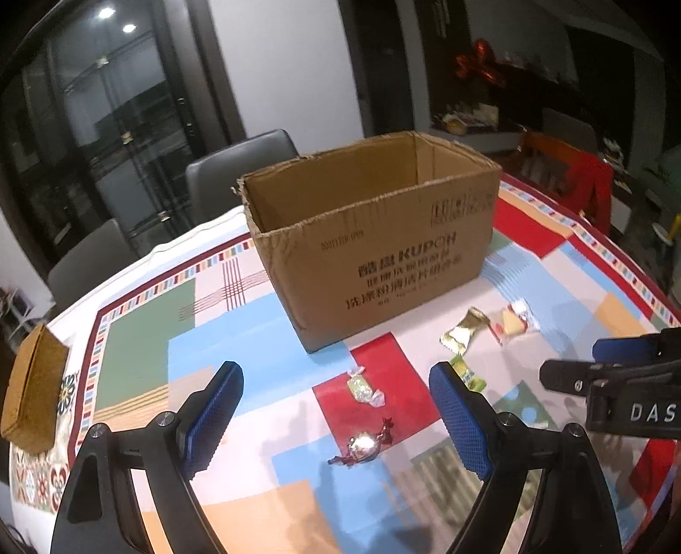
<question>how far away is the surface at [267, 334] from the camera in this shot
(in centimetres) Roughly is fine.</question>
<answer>about 30 centimetres</answer>
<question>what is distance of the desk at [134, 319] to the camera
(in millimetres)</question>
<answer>about 370 millimetres</answer>
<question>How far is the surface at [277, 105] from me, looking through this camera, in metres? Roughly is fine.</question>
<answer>about 1.06 metres</answer>
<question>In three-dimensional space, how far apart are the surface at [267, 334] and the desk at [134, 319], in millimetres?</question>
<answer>about 288 millimetres</answer>
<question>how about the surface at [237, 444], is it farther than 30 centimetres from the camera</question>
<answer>nope</answer>
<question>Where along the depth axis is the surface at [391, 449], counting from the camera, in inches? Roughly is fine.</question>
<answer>about 7 inches</answer>
